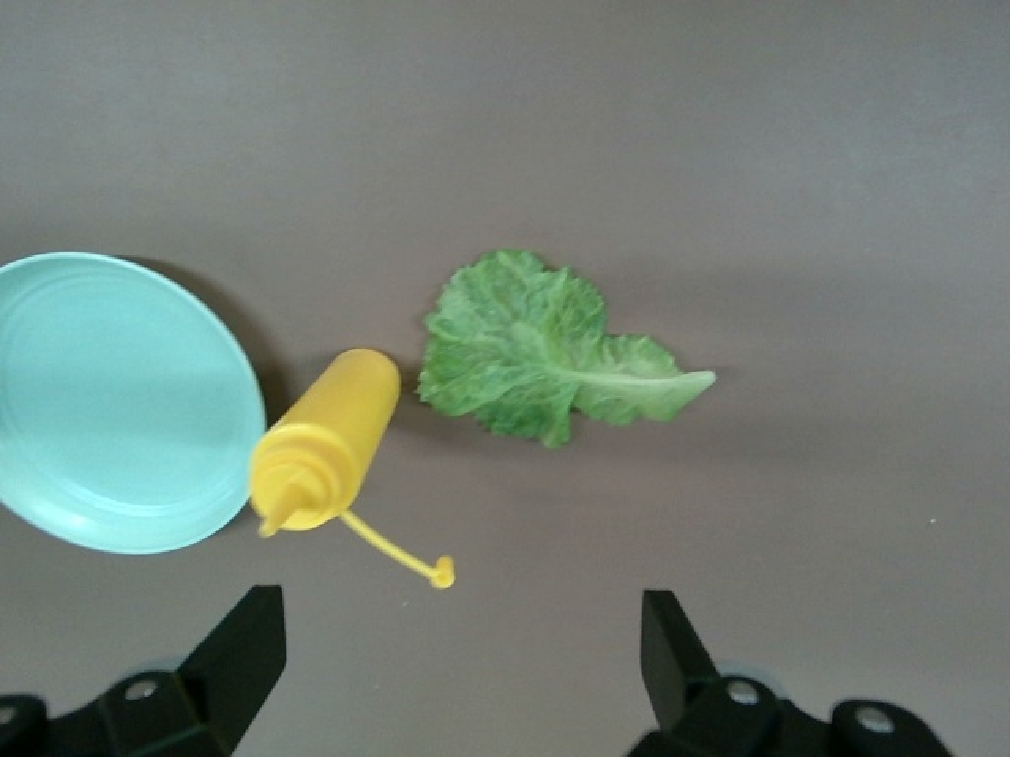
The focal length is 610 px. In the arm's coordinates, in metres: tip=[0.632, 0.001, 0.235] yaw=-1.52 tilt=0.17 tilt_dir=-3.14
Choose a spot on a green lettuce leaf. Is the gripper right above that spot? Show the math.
Green lettuce leaf: at (521, 354)
Where the gripper would land: (490, 377)
Error right in the image ≈ 0.019 m
Error up in the image ≈ 0.014 m
Image right, in the arm's axes = (cos(yaw), sin(yaw)) = (cos(-1.52), sin(-1.52)) = (0.051, -0.999)
Image up, in the arm's axes = (-sin(yaw), cos(yaw)) = (0.999, 0.051)
Move = error right × image right + error up × image up = 0.019 × (0.051, -0.999) + 0.014 × (0.999, 0.051) = (0.015, -0.018) m
Target = tip + move = (0.632, 0.001) + (0.015, -0.018) = (0.647, -0.017) m
Distance to move = √(0.015² + (-0.018)²) = 0.023 m
Lined up (within 0.02 m)? 0.023 ≥ 0.02, so no
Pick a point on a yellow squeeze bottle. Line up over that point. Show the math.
Yellow squeeze bottle: at (313, 458)
Where the gripper would land: (490, 377)
Error right in the image ≈ -0.070 m
Error up in the image ≈ 0.003 m
Image right, in the arm's axes = (cos(yaw), sin(yaw)) = (cos(-1.52), sin(-1.52)) = (0.051, -0.999)
Image up, in the arm's axes = (-sin(yaw), cos(yaw)) = (0.999, 0.051)
Move = error right × image right + error up × image up = -0.070 × (0.051, -0.999) + 0.003 × (0.999, 0.051) = (-0.001, 0.070) m
Target = tip + move = (0.632, 0.001) + (-0.001, 0.070) = (0.631, 0.071) m
Distance to move = √((-0.001)² + 0.070²) = 0.070 m
Lined up to begin with (within 0.02 m)? 0.070 ≥ 0.02, so no
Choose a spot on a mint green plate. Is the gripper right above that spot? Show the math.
Mint green plate: at (131, 401)
Where the gripper would land: (490, 377)
Error right in the image ≈ -0.233 m
Error up in the image ≈ -0.018 m
Image right, in the arm's axes = (cos(yaw), sin(yaw)) = (cos(-1.52), sin(-1.52)) = (0.051, -0.999)
Image up, in the arm's axes = (-sin(yaw), cos(yaw)) = (0.999, 0.051)
Move = error right × image right + error up × image up = -0.233 × (0.051, -0.999) + (-0.018) × (0.999, 0.051) = (-0.030, 0.232) m
Target = tip + move = (0.632, 0.001) + (-0.030, 0.232) = (0.602, 0.233) m
Distance to move = √((-0.030)² + 0.232²) = 0.234 m
Lined up (within 0.02 m)? 0.234 ≥ 0.02, so no
